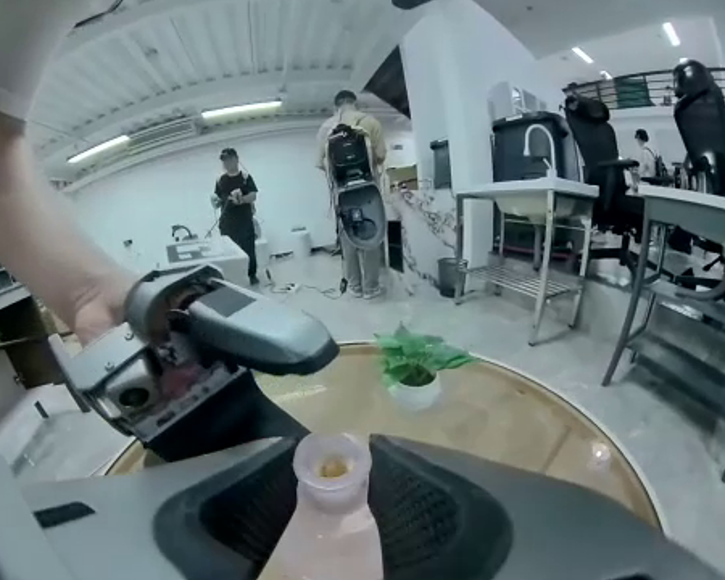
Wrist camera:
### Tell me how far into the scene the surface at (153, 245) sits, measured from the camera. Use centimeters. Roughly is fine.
The surface at (153, 245) sits about 390 cm away.

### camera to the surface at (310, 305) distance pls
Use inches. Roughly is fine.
About 80 in.

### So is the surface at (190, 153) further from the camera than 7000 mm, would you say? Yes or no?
no

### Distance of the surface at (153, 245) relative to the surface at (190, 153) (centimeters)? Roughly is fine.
198 cm or so.

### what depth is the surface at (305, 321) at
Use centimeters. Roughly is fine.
Looks like 11 cm.

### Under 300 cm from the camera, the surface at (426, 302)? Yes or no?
yes

